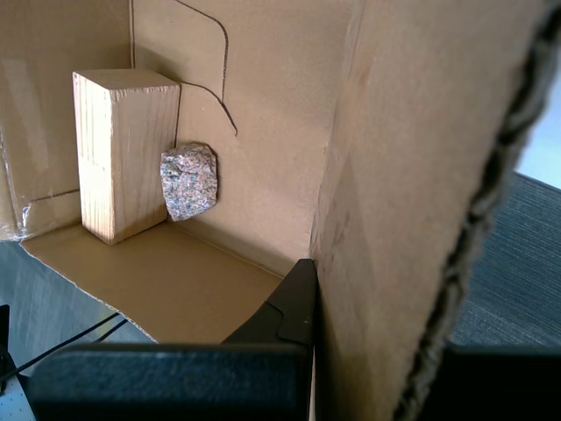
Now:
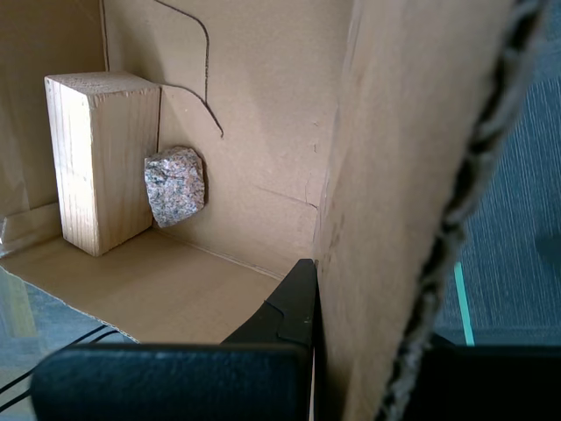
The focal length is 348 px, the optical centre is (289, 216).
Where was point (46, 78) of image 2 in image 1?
[74, 73]
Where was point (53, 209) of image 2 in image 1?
[74, 197]
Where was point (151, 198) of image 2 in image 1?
[165, 192]
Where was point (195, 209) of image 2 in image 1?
[206, 205]
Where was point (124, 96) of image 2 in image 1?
[144, 92]
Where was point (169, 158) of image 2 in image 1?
[184, 154]
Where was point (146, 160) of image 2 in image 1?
[163, 154]
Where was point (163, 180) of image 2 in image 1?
[177, 175]
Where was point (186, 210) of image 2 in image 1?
[198, 205]
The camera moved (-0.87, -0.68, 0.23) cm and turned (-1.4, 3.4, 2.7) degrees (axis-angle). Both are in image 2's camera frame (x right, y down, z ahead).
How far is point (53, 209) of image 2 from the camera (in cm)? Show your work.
In image 1: (74, 197)
Lens distortion: small
With the camera's turn undone = (74, 197) rotated by (1.4, -3.4, -2.7) degrees = (43, 199)
Parallax in x = 43 - 53 = -10 px
Pixels from centre = 43 - 289 = -246 px
Depth = (focal length * move right - pixels from centre * move ahead) / parallax = (348 * (-0.87) - (-246) * 0.23) / (-10) = (-302.76 - (-56.58)) / (-10) = -246.18 / (-10) = 24.6 cm
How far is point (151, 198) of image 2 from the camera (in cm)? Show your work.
In image 1: (165, 192)
Lens distortion: small
With the camera's turn undone = (165, 192) rotated by (1.4, -3.4, -2.7) degrees = (140, 189)
Parallax in x = 140 - 151 = -11 px
Pixels from centre = 140 - 289 = -149 px
Depth = (focal length * move right - pixels from centre * move ahead) / parallax = (348 * (-0.87) - (-149) * 0.23) / (-11) = (-302.76 - (-34.27)) / (-11) = -268.49 / (-11) = 24.4 cm
